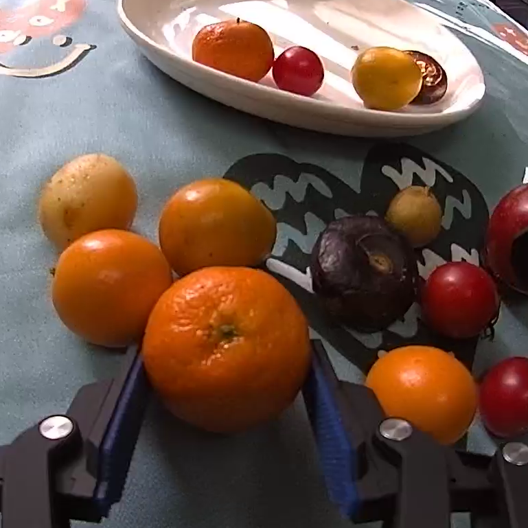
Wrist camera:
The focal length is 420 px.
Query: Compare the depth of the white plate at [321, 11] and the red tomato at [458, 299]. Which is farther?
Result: The white plate
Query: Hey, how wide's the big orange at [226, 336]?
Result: 4.3 cm
